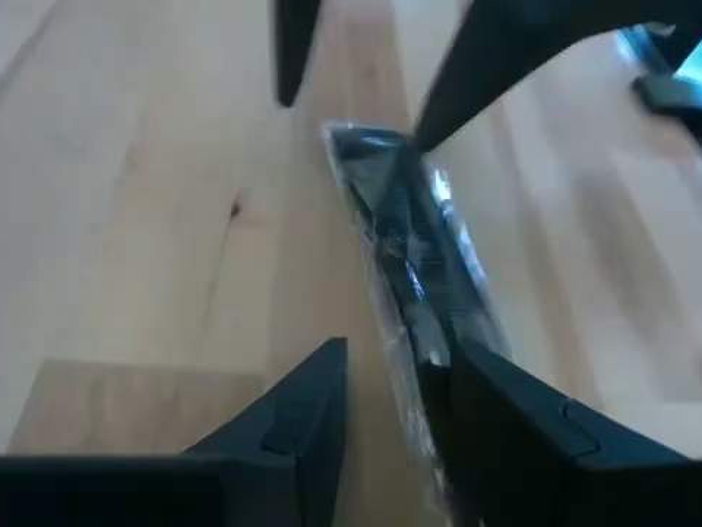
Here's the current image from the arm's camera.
which farther the spot at (356, 97) or the spot at (379, 403) - The spot at (356, 97).
the spot at (672, 303) camera range - 149 millimeters.
the spot at (282, 151) camera depth - 155 millimeters.
camera range to the spot at (597, 186) - 179 millimeters.
the spot at (416, 354)/the spot at (622, 267) closer to camera - The spot at (416, 354).
true distance the spot at (597, 186) to the spot at (379, 403) - 128 millimeters.
